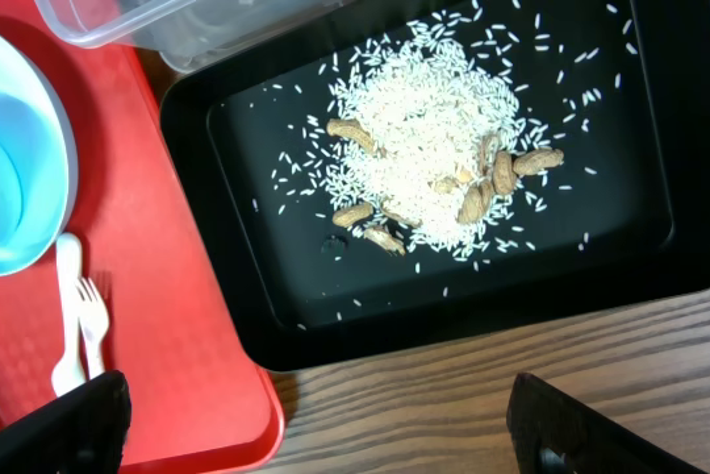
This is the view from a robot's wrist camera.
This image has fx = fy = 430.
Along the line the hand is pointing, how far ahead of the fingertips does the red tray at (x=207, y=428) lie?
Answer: Roughly 17.0 cm ahead of the tips.
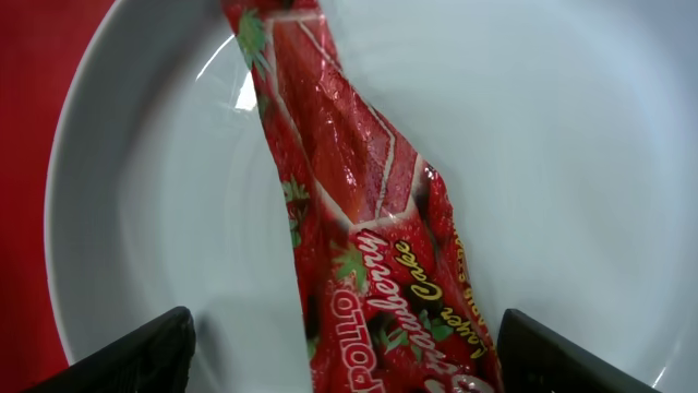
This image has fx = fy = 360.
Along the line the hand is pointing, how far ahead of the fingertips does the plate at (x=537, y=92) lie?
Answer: Roughly 3.6 cm ahead of the tips.
